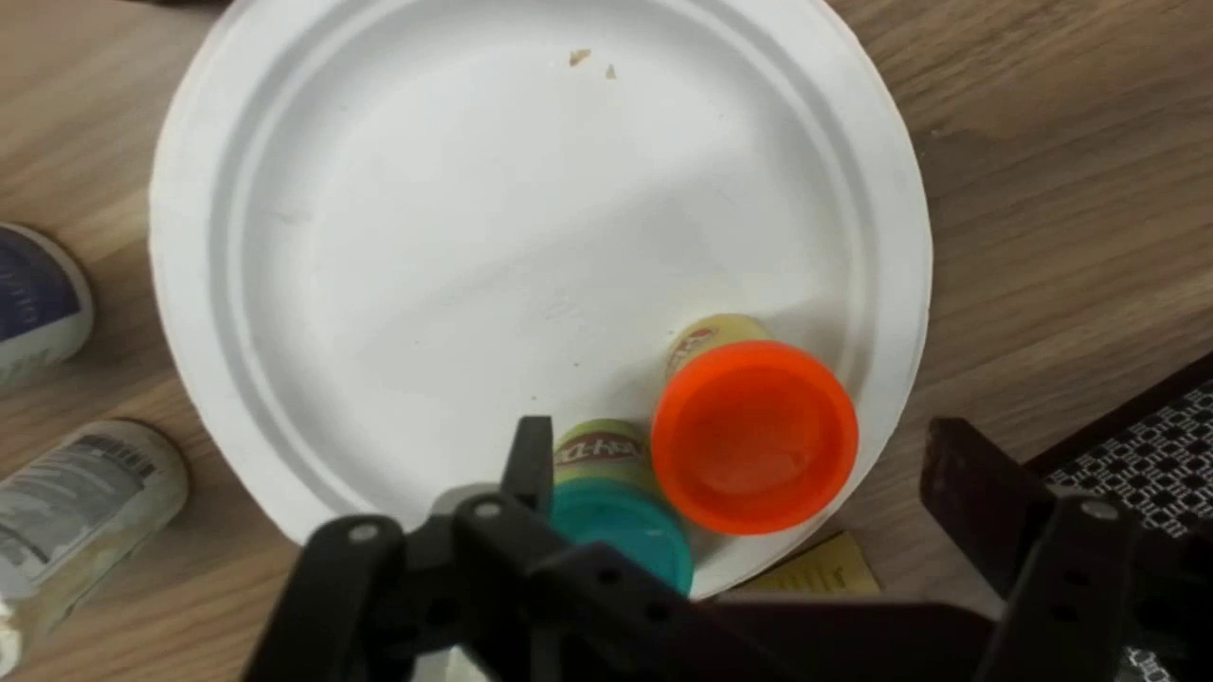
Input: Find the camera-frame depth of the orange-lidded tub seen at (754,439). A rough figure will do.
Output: About 17 cm.
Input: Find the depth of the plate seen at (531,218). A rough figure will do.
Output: About 21 cm.
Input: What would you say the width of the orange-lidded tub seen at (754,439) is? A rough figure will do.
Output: About 5 cm.
